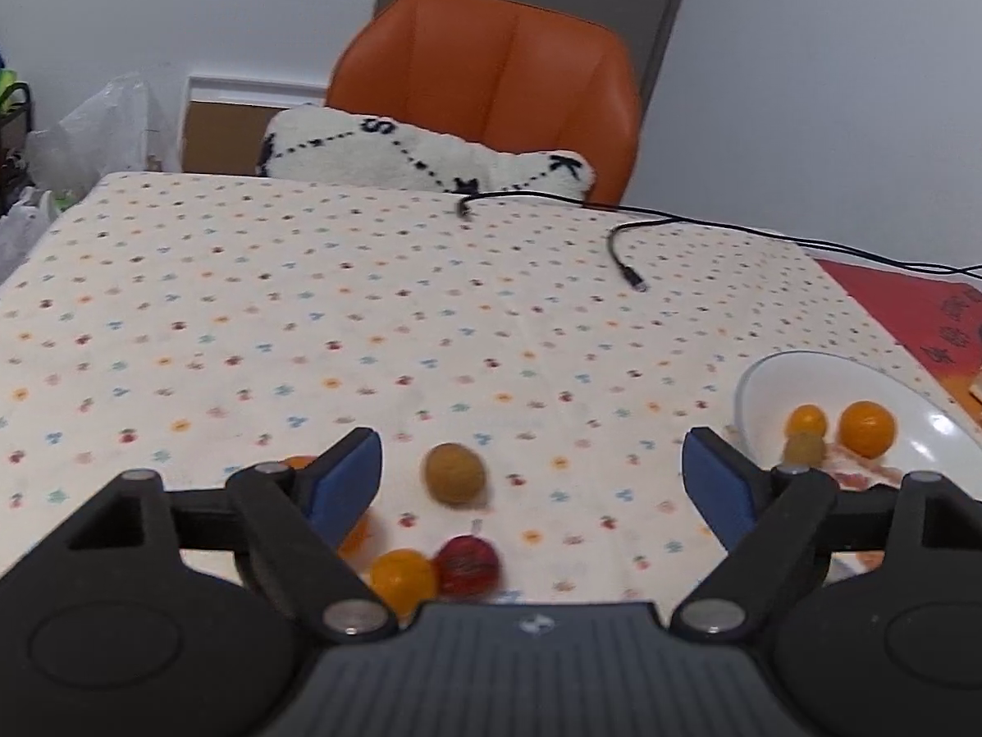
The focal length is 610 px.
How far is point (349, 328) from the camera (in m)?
0.333
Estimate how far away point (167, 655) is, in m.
0.046
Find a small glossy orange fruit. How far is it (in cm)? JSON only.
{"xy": [400, 579], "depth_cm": 18.9}
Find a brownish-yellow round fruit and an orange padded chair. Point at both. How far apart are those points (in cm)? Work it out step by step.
Brownish-yellow round fruit: pixel (454, 471), depth ≈ 24.0 cm
Orange padded chair: pixel (492, 80), depth ≈ 92.6 cm
Gap in the image plane ≈ 41.1 cm
Depth gap = 92.6 - 24.0 = 68.6 cm
Straight-line distance = √(gap in the image plane² + depth gap²) = √(41.1² + 68.6²) = 80.0 cm
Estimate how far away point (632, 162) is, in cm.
86.6
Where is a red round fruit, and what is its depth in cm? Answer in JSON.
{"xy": [469, 564], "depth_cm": 20.5}
